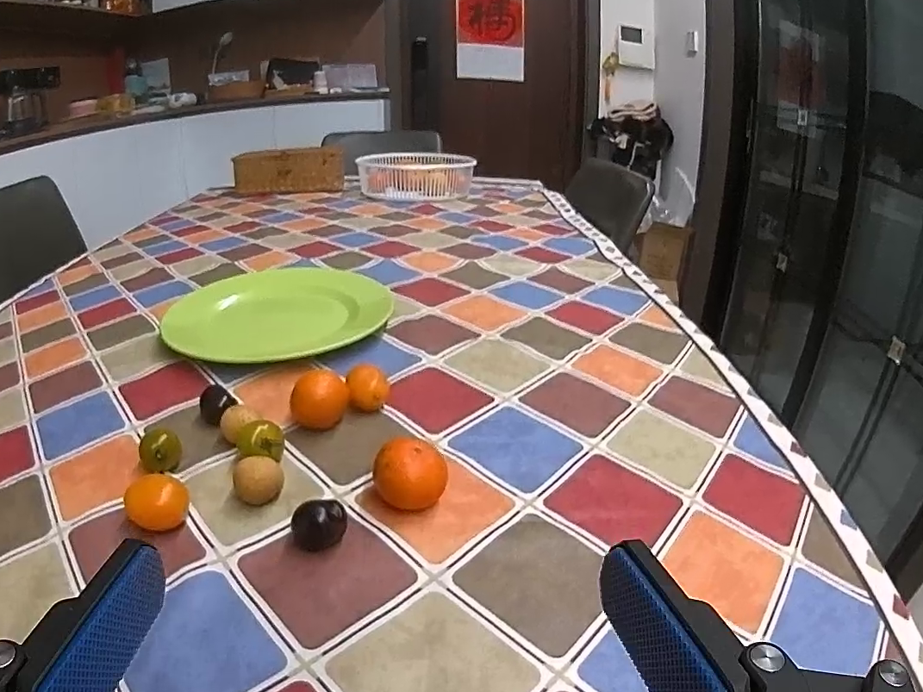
the depth move for the small orange at (x=410, y=469) to reach the green plate at (x=271, y=314), relative to the camera, is farther
compared to the small orange at (x=410, y=469), the big orange at (x=157, y=500) is more to the left in this shot.
camera-frame move from the big orange at (x=157, y=500) to the green plate at (x=271, y=314): 9 mm to the right, 129 mm up and 252 mm forward
For the white basket at (x=406, y=177) to get to the big orange at (x=157, y=500), it must be dragged across the image to the left.
the white basket at (x=406, y=177) is the destination; in depth from the camera, the green plate at (x=271, y=314) goes farther
